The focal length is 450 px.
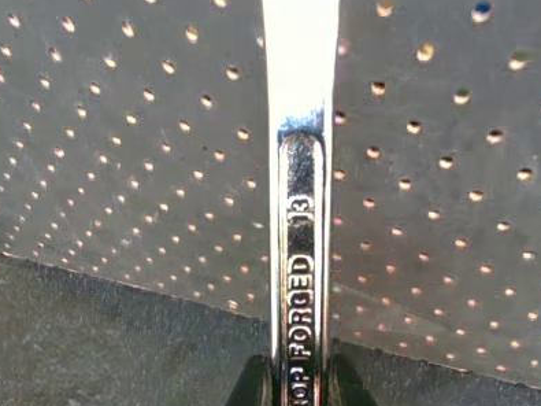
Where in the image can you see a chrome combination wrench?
[300,178]

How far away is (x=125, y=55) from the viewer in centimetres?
17.6

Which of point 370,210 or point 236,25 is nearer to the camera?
point 236,25

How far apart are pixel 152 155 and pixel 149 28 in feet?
0.21

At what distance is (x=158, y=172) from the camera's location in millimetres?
217

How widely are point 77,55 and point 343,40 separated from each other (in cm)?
10.9

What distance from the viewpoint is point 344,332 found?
10.29 inches

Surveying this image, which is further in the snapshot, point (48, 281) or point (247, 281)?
point (48, 281)

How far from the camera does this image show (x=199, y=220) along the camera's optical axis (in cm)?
23.3

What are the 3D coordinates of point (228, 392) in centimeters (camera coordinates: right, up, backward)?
(-2.5, -11.2, -25.9)

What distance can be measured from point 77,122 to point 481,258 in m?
0.19

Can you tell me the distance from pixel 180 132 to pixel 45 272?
0.676 feet

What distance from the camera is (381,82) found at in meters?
0.15

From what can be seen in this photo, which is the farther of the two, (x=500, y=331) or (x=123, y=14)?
(x=500, y=331)

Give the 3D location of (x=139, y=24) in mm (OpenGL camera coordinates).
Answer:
(-47, 64, -164)

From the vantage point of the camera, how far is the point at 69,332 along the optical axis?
11.78 inches

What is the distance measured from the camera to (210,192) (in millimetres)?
214

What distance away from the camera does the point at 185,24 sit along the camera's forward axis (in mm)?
157
